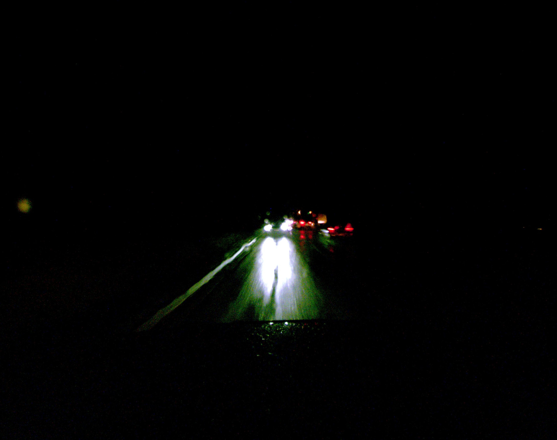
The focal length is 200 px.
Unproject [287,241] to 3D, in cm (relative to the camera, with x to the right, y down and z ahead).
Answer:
(61, 144, 1482)

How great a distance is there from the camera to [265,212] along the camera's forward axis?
64583 millimetres

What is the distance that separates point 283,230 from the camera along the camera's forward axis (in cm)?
1953

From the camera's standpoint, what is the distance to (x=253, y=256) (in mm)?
8801

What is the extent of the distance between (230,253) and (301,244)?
517cm

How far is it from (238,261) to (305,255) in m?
3.02

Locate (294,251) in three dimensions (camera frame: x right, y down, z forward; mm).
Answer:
(778, 1507, 9913)

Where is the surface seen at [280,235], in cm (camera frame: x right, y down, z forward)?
(15, 132, 1990)

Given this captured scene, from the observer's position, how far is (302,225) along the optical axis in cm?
2759

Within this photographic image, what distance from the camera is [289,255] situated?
8.92 m

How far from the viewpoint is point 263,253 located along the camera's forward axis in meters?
9.65

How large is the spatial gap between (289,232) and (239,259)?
16.0m

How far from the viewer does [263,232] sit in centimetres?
2235

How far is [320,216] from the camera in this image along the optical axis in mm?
35853

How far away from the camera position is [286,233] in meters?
22.0
